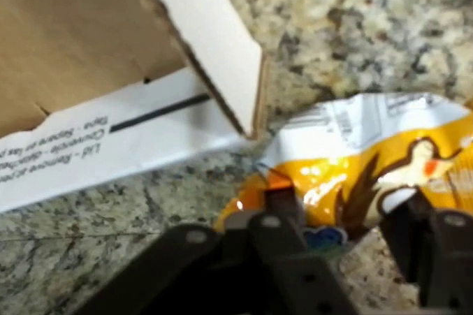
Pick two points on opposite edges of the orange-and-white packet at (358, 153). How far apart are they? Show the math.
Physical size ≈ 4.2 cm
Edge pixels: (357, 95), (360, 235)
Apparent size = √((360 - 357)² + (235 - 95)²) = 140 px
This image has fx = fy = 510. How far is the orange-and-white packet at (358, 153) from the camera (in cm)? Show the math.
Depth = focal length · physical size / apparent size = 510 · 4.2 / 140 = 15.3 cm
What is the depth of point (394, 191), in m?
0.15
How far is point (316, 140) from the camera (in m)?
0.15
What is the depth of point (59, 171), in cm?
15.5
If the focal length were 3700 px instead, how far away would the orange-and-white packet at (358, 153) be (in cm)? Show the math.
Depth = focal length · physical size / apparent size = 3700 · 4.2 / 140 = 111.0 cm
